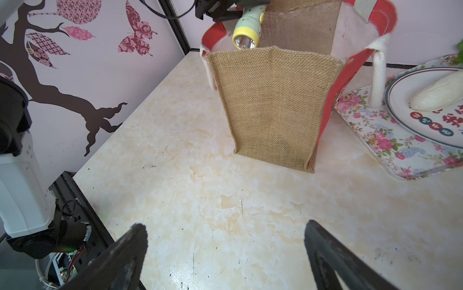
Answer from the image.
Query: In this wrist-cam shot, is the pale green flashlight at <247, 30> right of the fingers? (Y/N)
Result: Y
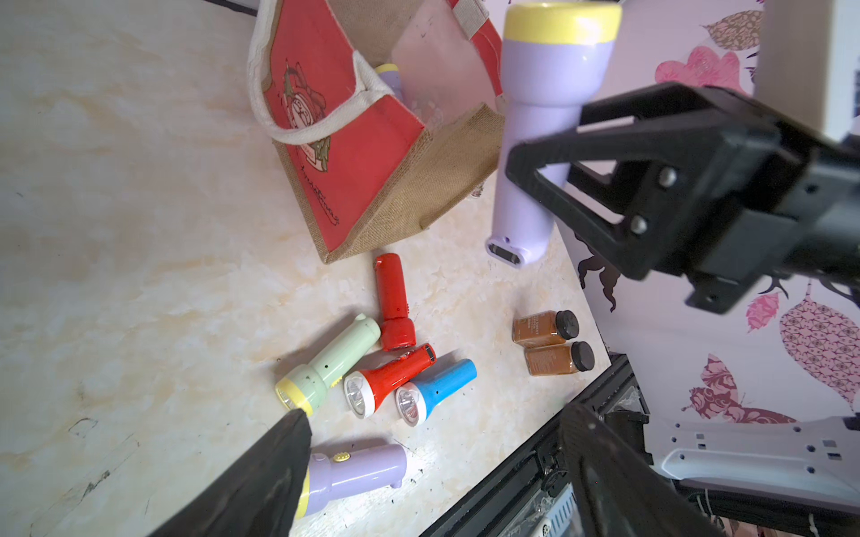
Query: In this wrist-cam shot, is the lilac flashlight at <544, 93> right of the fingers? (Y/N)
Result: Y
